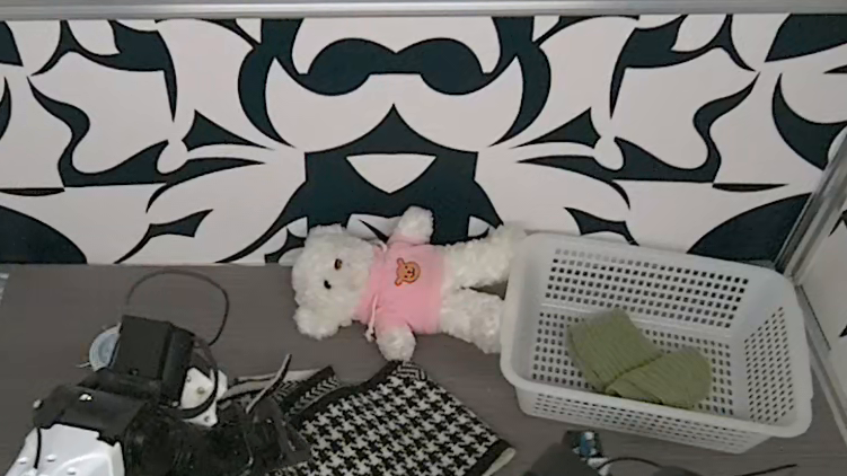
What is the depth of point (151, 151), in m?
1.110
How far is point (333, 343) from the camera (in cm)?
112.3
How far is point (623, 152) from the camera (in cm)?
112.8
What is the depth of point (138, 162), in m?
1.127
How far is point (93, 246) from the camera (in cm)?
124.0
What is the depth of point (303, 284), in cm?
111.7
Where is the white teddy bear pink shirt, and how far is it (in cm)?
(404, 285), 109.4 cm
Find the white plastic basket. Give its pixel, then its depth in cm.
(556, 287), 115.8 cm
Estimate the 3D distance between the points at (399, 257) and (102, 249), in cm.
44.5
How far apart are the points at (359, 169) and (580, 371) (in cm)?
39.3
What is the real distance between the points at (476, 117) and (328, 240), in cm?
24.5
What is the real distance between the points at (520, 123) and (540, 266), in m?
0.187
